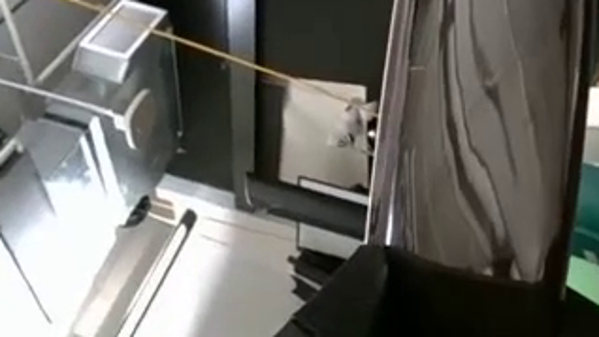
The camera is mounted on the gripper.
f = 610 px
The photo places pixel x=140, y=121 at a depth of 3.4 m.
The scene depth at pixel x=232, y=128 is 4.1 m.
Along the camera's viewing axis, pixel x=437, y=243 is 0.1 m out.
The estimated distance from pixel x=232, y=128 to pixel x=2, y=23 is 1.5 m.
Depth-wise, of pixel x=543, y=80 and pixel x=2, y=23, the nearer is pixel x=543, y=80.
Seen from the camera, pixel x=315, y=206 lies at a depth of 2.2 m.
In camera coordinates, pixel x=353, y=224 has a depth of 2.2 m.
